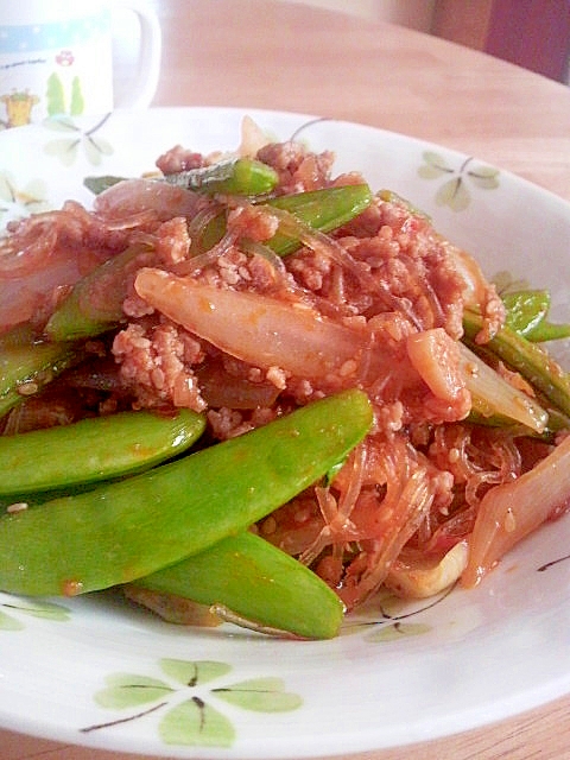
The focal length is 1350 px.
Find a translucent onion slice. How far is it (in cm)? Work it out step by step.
Position in the image: (257, 325)
Edges: (135, 285), (359, 361)
Size in the image = sqrt((359 - 135)^2 + (361 - 285)^2) = 237 px
Physical size: about 5.2 cm
Distance = focal length * physical size / size in the image = 1350 * 5.2 / 237 = 29.6 cm
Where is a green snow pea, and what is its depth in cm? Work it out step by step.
Position in the image: (253, 587)
Edges: (134, 582), (341, 610)
Size in the image = sqrt((341 - 134)^2 + (610 - 582)^2) = 209 px
Physical size: about 4.3 cm
Distance = focal length * physical size / size in the image = 1350 * 4.3 / 209 = 27.8 cm
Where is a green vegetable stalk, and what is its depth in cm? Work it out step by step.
Position in the image: (304, 210)
Edges: (192, 244), (371, 196)
Size in the image = sqrt((371 - 192)^2 + (244 - 196)^2) = 185 px
Physical size: about 4.3 cm
Distance = focal length * physical size / size in the image = 1350 * 4.3 / 185 = 31.4 cm
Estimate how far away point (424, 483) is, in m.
0.310
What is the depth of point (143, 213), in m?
0.332
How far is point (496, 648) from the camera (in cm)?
26.1
